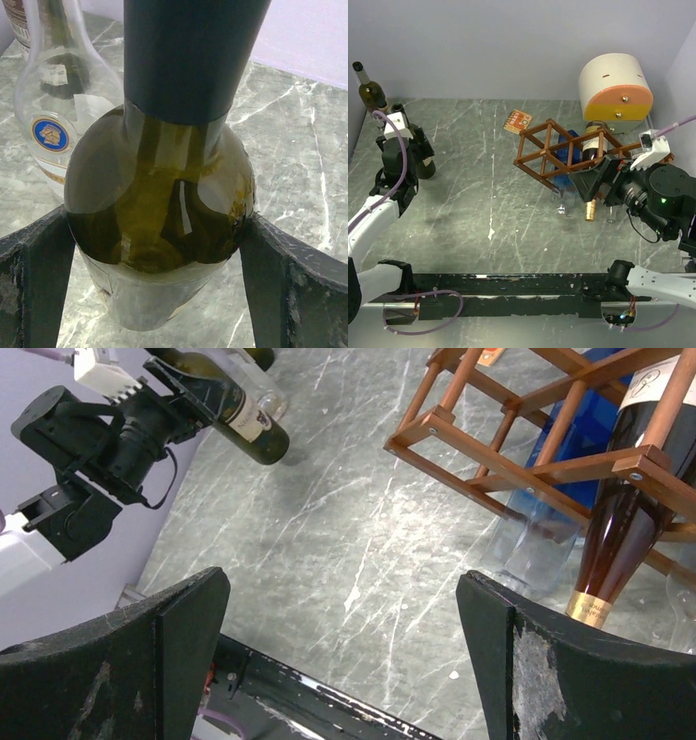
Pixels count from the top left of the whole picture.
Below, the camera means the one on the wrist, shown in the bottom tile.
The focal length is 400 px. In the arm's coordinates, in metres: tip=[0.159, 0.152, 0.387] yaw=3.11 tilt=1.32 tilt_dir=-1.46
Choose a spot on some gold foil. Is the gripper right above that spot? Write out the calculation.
Gold foil: pixel (591, 608)
Going straight down, the gripper lands at: (505, 665)
Error right in the image: about 0.091 m
Error up in the image: about 0.029 m
Image right, in the arm's axes = (cos(yaw), sin(yaw)) = (cos(3.11), sin(3.11)) = (-1.000, 0.032)
Image up, in the arm's axes = (-sin(yaw), cos(yaw)) = (-0.032, -1.000)
Move = error right * image right + error up * image up = 0.091 * (-1.000, 0.032) + 0.029 * (-0.032, -1.000) = (-0.092, -0.026) m
Target = tip + move = (0.159, 0.152) + (-0.092, -0.026) = (0.067, 0.126) m
Distance to move = sqrt((-0.092)^2 + (-0.026)^2) = 0.096 m
Lined up (within 0.02 m)? 0.096 >= 0.02, so no
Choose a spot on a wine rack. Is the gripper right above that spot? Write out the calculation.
Wine rack: pixel (548, 398)
Going straight down, the gripper lands at: (505, 665)
Error right in the image: about 0.096 m
Error up in the image: about 0.248 m
Image right, in the arm's axes = (cos(yaw), sin(yaw)) = (cos(3.11), sin(3.11)) = (-1.000, 0.032)
Image up, in the arm's axes = (-sin(yaw), cos(yaw)) = (-0.032, -1.000)
Move = error right * image right + error up * image up = 0.096 * (-1.000, 0.032) + 0.248 * (-0.032, -1.000) = (-0.104, -0.245) m
Target = tip + move = (0.159, 0.152) + (-0.104, -0.245) = (0.055, -0.093) m
Distance to move = sqrt((-0.104)^2 + (-0.245)^2) = 0.266 m
Lined up (within 0.02 m)? 0.266 >= 0.02, so no
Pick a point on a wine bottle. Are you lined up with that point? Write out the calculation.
Wine bottle: pixel (637, 508)
Going straight down, the gripper lands at: (505, 665)
Error right in the image: about 0.138 m
Error up in the image: about 0.100 m
Image right, in the arm's axes = (cos(yaw), sin(yaw)) = (cos(3.11), sin(3.11)) = (-1.000, 0.032)
Image up, in the arm's axes = (-sin(yaw), cos(yaw)) = (-0.032, -1.000)
Move = error right * image right + error up * image up = 0.138 * (-1.000, 0.032) + 0.100 * (-0.032, -1.000) = (-0.141, -0.096) m
Target = tip + move = (0.159, 0.152) + (-0.141, -0.096) = (0.018, 0.056) m
Distance to move = sqrt((-0.141)^2 + (-0.096)^2) = 0.171 m
Lined up (within 0.02 m)? 0.171 >= 0.02, so no
